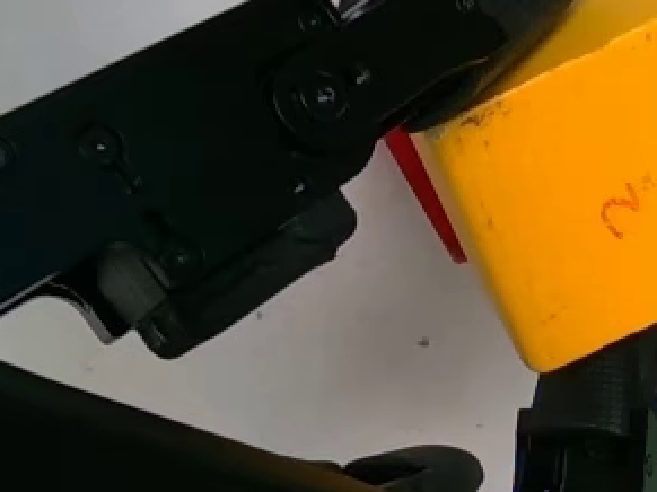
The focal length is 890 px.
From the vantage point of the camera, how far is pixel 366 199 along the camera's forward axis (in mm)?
231

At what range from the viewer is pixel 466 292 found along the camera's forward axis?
0.245 m

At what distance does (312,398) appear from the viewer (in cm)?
25.6

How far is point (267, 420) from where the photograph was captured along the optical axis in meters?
0.258

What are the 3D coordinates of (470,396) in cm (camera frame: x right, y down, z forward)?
(4.3, 4.5, 26.1)

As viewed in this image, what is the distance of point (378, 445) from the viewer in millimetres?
266

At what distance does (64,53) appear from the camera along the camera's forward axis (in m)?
0.209

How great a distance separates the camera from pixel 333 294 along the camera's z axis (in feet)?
0.794

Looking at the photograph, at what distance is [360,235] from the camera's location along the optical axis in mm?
235

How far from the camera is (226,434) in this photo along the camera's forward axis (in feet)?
0.848
